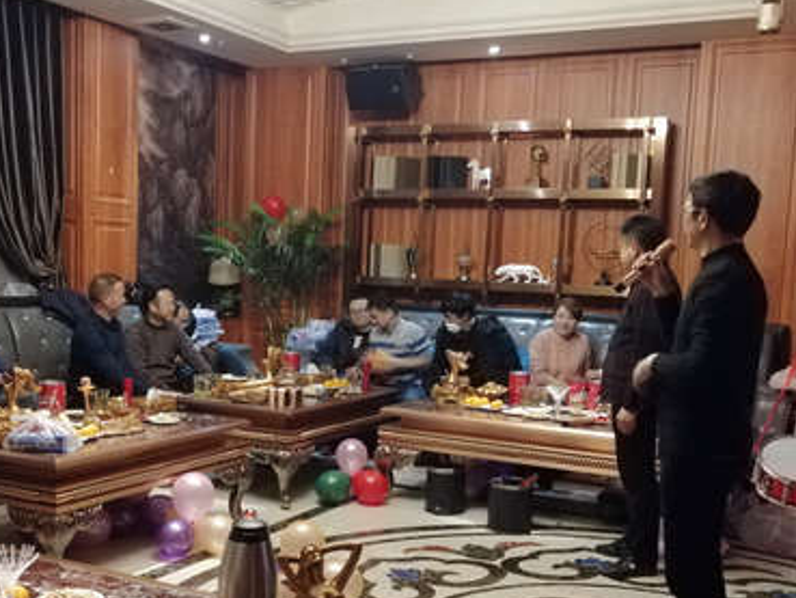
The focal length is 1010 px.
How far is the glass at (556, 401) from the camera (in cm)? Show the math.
Endpoints: (556, 382), (556, 417)
True size ≈ 20.3 cm
Size in the image = 417 − 382 = 35 px
Distance from the camera = focal length × true size / size in the image = 1010 × 20.3 / 35 = 585.8 cm
